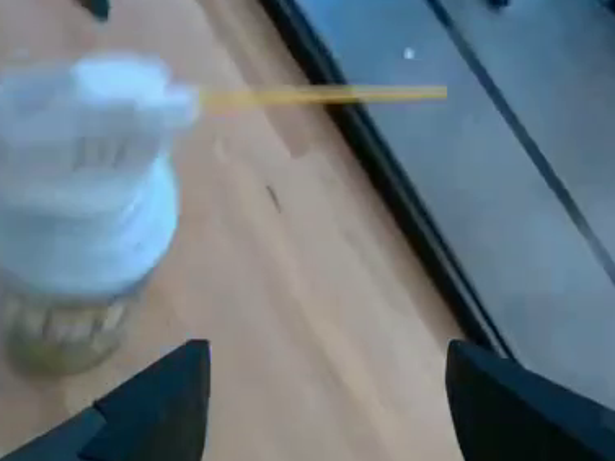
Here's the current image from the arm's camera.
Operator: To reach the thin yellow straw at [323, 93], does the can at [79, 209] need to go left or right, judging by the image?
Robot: right
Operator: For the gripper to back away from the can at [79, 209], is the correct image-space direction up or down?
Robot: down
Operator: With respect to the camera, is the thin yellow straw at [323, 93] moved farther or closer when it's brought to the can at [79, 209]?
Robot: closer
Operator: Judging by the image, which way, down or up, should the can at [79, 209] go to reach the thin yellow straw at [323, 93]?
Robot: up
